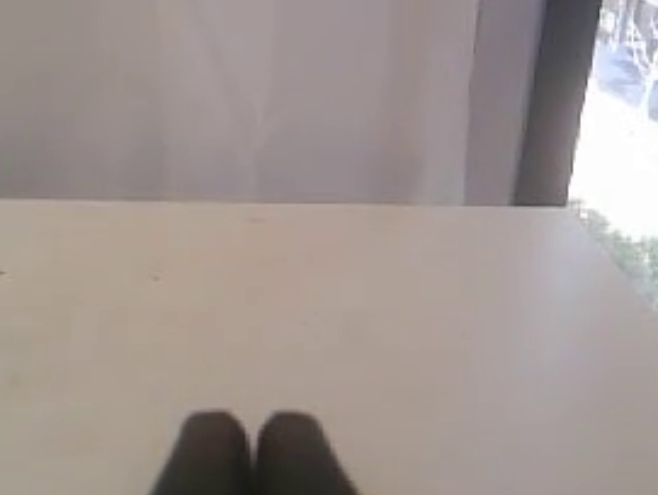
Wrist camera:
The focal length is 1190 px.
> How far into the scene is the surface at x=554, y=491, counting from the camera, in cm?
Maybe 51cm.
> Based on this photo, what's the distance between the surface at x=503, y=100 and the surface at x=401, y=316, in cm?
It's about 23cm.
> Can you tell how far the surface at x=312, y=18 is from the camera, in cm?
Close to 75cm.
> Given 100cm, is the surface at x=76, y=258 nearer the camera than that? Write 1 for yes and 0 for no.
1
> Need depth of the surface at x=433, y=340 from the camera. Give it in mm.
Roughly 621mm.
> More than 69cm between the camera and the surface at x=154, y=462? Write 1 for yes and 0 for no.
0
